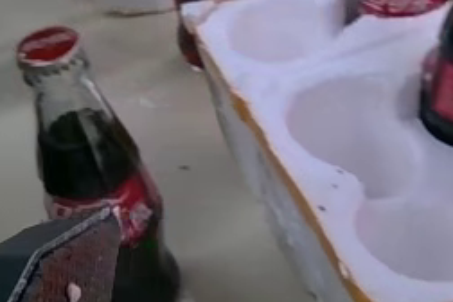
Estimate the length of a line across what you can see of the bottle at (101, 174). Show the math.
Actual size ≈ 4.8 cm
Edges: (46, 201), (138, 157)
Size in pixels = sqrt((138 - 46)^2 + (201 - 157)^2) = 102 px
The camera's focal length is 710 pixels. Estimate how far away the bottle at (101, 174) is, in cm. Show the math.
Distance from the camera = focal length * actual size / size in pixels = 710 * 4.8 / 102 = 33.4 cm
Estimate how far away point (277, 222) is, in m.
0.404
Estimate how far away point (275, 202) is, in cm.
39.3
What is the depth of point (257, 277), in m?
0.412
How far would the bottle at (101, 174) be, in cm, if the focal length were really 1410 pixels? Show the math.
Distance from the camera = focal length * actual size / size in pixels = 1410 * 4.8 / 102 = 66.4 cm
